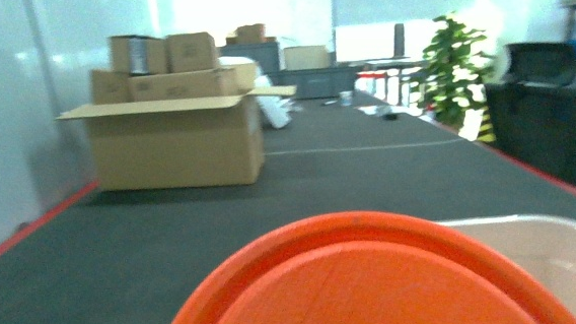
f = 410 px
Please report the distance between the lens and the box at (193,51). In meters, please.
1.100 m
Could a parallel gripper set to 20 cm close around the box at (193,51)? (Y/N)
Y
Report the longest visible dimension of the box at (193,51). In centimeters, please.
13.2 cm
